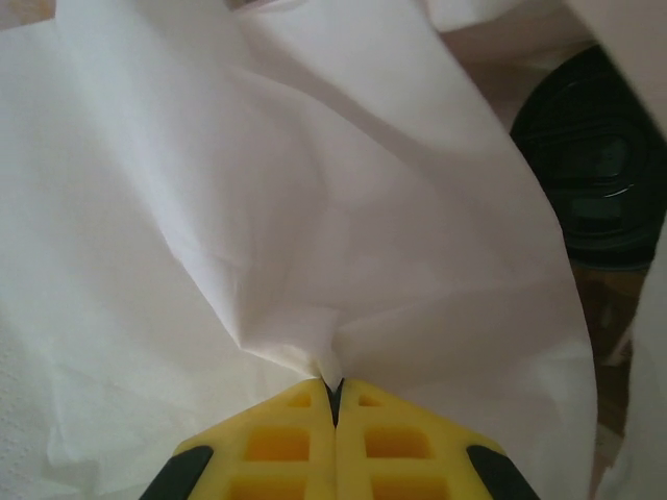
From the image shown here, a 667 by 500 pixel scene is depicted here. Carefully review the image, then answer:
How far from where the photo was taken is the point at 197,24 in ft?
0.335

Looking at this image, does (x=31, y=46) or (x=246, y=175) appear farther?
(x=31, y=46)

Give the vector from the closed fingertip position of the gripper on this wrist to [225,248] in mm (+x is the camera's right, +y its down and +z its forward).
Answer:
(-27, -35, 4)

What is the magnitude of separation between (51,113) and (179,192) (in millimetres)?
58

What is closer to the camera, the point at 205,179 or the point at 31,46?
the point at 205,179

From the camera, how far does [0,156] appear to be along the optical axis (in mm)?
120

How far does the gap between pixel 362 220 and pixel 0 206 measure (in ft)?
0.357

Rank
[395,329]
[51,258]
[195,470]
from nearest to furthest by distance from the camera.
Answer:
[195,470]
[395,329]
[51,258]

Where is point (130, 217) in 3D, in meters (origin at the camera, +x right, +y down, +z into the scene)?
(-0.060, -0.009, 0.118)

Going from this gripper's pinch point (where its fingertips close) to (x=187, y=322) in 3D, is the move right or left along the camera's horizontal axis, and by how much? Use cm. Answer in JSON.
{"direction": "left", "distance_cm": 4.3}

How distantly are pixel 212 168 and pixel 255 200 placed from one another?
0.014 m

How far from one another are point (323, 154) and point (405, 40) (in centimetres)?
3.2

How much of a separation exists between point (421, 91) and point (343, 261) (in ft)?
0.146

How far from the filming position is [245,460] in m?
0.060

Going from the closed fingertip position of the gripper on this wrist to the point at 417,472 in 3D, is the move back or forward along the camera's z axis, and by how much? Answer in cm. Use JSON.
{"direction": "back", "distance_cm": 3.7}

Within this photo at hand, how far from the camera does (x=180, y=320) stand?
114mm

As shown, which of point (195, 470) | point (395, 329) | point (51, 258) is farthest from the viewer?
point (51, 258)

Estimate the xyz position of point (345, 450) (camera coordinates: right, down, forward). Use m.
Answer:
(0.001, 0.031, 0.061)

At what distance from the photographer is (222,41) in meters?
0.102

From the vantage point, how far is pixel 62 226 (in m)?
0.120

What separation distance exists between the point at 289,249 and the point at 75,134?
8.0 centimetres

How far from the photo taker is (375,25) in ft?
0.310

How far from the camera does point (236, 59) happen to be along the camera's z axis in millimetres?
102

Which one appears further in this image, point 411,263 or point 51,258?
point 51,258

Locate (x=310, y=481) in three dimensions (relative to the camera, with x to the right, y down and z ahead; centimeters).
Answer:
(-0.4, 3.2, 5.4)

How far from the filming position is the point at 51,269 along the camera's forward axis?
0.120 m

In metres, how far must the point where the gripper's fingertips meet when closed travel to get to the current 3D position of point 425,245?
0.041
